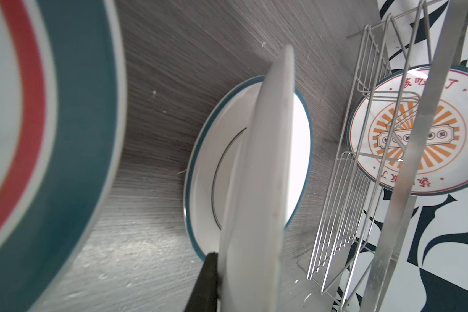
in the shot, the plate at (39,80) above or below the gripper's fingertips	Above.
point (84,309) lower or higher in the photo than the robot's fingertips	Lower.
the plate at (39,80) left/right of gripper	Left.
